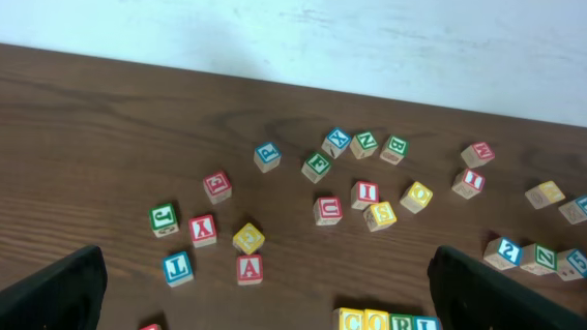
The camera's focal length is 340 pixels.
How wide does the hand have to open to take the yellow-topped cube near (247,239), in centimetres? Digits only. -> 3.2
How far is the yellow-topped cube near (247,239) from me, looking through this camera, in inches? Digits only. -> 16.9
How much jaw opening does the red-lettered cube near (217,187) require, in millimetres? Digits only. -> 33
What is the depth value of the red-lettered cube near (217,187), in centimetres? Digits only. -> 45.9
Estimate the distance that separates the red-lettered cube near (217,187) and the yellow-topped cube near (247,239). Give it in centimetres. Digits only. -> 8.1
